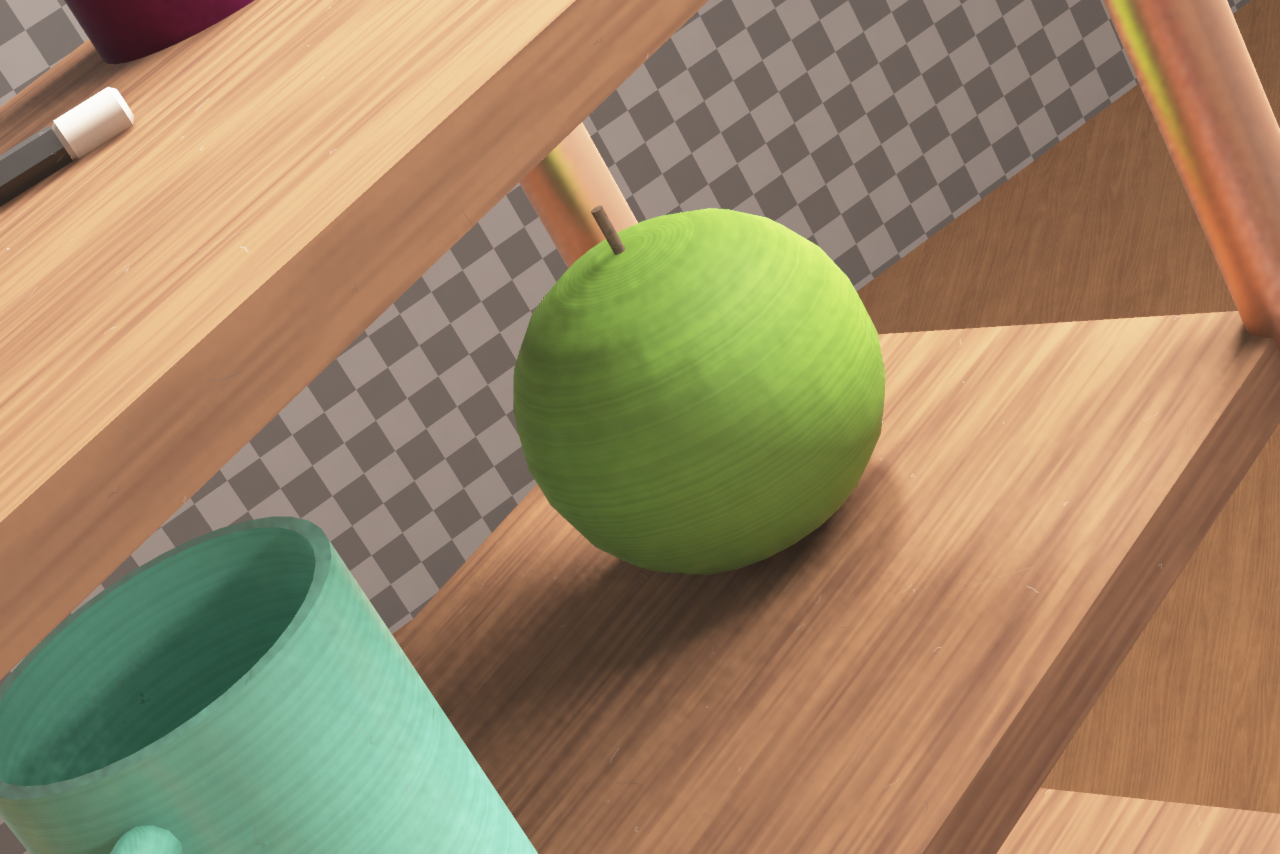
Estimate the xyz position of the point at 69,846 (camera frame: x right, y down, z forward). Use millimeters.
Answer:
(-91, 67, 377)

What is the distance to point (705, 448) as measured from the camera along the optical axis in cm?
45.0

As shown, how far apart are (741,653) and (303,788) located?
11.5cm

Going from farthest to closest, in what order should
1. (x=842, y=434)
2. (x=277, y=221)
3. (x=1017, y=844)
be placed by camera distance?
(x=1017, y=844) > (x=842, y=434) > (x=277, y=221)

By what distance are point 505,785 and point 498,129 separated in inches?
7.01

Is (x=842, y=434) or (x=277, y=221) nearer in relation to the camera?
(x=277, y=221)

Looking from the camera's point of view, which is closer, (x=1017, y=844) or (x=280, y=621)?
(x=280, y=621)

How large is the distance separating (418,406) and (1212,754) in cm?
150.8

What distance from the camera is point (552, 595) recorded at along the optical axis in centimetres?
52.1

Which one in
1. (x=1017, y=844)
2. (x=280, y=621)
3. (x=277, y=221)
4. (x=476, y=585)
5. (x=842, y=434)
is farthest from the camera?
(x=1017, y=844)

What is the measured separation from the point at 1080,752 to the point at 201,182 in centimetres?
242.8

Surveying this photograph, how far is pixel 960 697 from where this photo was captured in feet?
1.37

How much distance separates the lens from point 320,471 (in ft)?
11.88

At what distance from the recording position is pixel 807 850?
403mm

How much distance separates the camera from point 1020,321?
3.59 meters

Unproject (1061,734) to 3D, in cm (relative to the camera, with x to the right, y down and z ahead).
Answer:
(7.4, 5.4, 41.5)

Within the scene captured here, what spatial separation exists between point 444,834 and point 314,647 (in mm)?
42

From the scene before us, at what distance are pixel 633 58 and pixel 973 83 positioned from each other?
3.69 metres

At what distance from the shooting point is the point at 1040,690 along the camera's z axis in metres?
0.41

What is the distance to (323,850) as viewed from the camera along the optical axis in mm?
381

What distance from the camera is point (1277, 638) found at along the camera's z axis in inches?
105.53

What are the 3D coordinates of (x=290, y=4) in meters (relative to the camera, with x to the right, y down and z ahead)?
(-0.063, -0.076, 0.425)

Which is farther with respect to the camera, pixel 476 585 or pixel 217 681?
pixel 476 585
